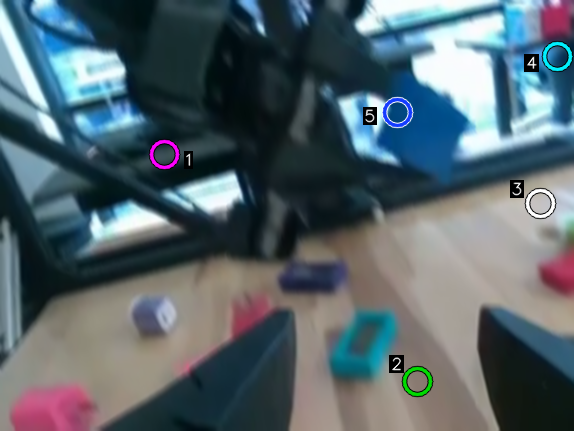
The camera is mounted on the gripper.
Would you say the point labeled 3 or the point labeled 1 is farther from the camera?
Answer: point labeled 1
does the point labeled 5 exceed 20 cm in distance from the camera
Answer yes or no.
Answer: yes
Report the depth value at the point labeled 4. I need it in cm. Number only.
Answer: 282.8
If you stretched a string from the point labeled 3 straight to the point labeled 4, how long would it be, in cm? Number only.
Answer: 278.9
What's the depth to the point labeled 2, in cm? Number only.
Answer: 34.2
